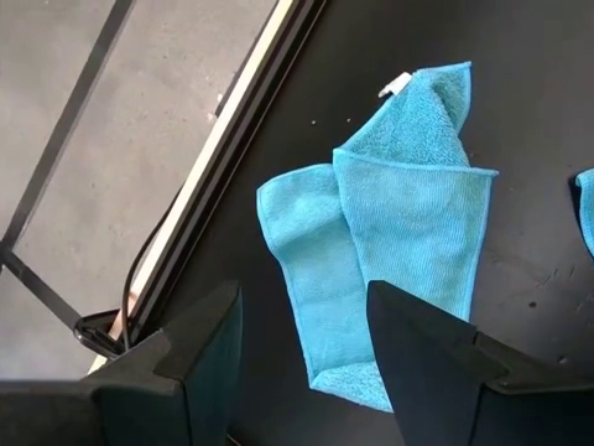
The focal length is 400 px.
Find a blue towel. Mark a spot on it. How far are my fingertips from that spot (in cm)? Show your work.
Where the fingertips would meet: pixel (306, 297), depth ~ 11.0 cm
Blue towel: pixel (374, 217), depth ~ 32.9 cm
Forward = object depth - fingertip depth = 32.9 - 11.0 = 21.9 cm
Right of the fingertips ~ 7.6 cm
Down from the fingertips ~ -2.7 cm
Total distance = sqrt(forward**2 + right**2 + down**2) = sqrt(21.9**2 + 7.6**2 + (-2.7)**2) = 23.3 cm
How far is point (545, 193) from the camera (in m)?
0.31
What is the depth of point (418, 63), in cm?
34.4
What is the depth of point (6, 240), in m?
1.64
